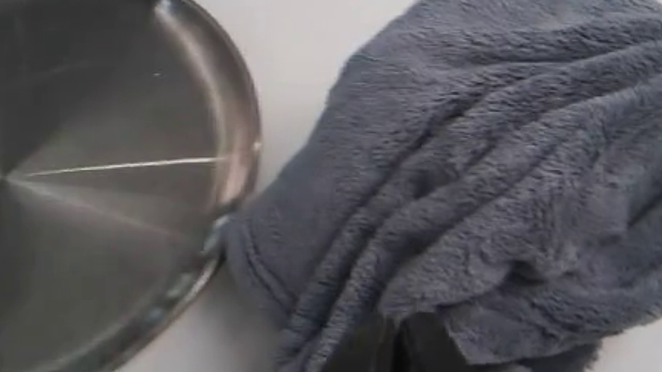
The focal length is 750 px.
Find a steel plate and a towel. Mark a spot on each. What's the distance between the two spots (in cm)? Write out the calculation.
Steel plate: pixel (78, 112), depth ≈ 39.3 cm
Towel: pixel (504, 173), depth ≈ 23.4 cm
Difference across the image ≈ 19.9 cm
Depth difference = 39.3 - 23.4 = 15.9 cm
Distance = √(difference across the image² + depth difference²) = √(19.9² + 15.9²) = 25.5 cm
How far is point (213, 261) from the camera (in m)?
0.348
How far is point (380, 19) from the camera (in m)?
0.424
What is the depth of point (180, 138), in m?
0.383
